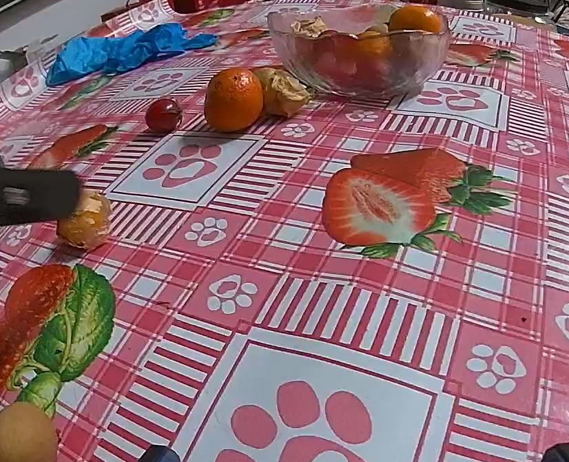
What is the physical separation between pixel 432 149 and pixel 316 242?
0.09 metres

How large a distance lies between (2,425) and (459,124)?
260mm

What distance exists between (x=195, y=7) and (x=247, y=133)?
193.8cm

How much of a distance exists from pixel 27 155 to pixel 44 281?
0.19m

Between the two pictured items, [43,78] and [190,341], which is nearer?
[190,341]

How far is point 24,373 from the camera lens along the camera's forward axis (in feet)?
0.47

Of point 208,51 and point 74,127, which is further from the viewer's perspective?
point 208,51

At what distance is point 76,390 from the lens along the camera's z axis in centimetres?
13.4

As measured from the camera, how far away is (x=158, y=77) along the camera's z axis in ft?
1.25

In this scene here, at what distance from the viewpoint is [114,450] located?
0.374 feet

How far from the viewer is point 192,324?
0.15m

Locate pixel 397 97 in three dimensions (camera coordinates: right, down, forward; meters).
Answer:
(0.072, -0.094, 0.273)

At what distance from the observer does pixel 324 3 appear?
0.53m

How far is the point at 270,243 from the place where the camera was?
0.17 meters

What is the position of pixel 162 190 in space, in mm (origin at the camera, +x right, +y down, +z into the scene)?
(-64, -23, 218)

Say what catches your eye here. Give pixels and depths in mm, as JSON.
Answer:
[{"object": "small orange fruit", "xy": [85, 222], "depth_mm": 184}, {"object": "round yellow fruit", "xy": [23, 445], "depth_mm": 101}]

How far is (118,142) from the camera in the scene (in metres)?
0.28
